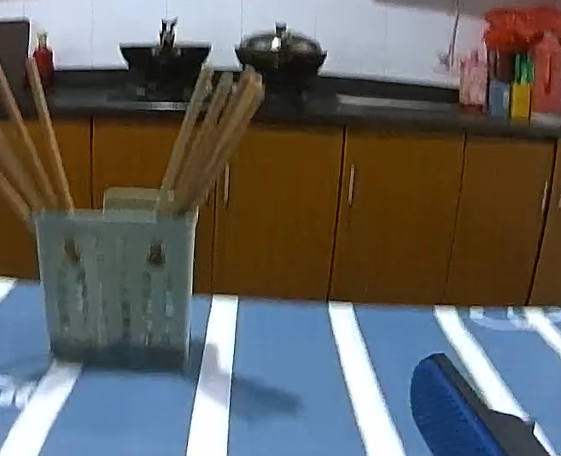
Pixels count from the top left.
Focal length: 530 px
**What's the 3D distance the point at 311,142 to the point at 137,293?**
Around 120.7 cm

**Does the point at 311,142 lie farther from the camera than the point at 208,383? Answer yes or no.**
Yes

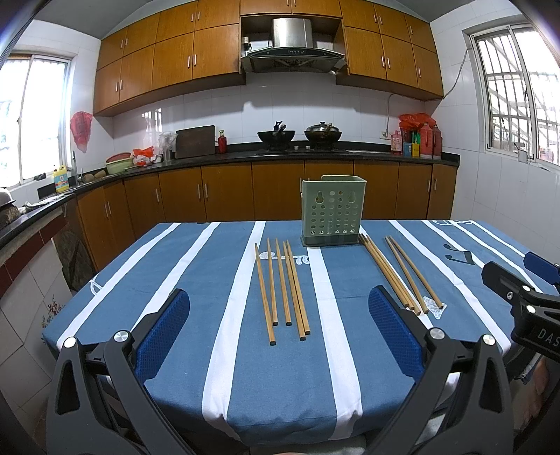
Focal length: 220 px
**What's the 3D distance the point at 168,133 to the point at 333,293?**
Around 215.9 cm

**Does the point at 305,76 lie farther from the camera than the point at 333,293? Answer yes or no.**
Yes

